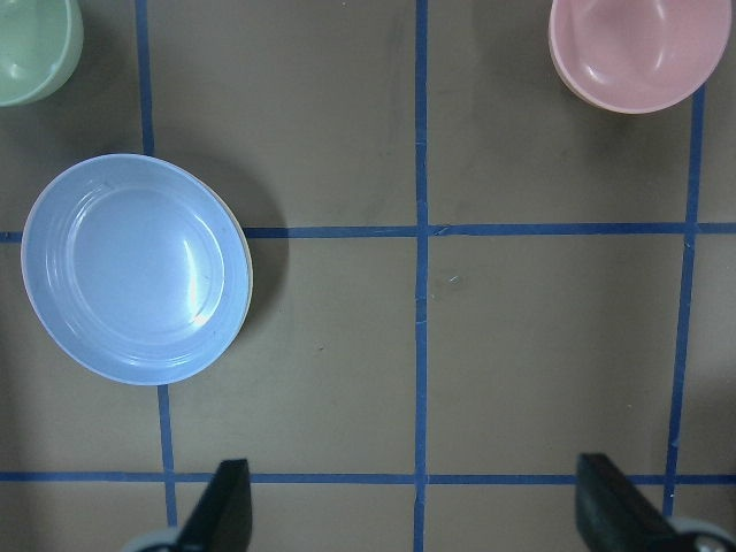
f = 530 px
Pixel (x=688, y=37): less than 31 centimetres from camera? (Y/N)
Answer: N
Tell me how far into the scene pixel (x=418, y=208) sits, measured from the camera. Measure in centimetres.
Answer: Estimated at 48.0 centimetres.
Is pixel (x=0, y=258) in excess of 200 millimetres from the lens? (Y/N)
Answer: Y
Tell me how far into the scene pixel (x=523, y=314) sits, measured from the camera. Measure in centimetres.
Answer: Roughly 48.9 centimetres from the viewpoint.
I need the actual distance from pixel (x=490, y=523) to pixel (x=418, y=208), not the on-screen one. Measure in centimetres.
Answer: Around 31.4 centimetres, point to point.
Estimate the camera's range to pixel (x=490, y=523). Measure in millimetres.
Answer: 521 millimetres from the camera.
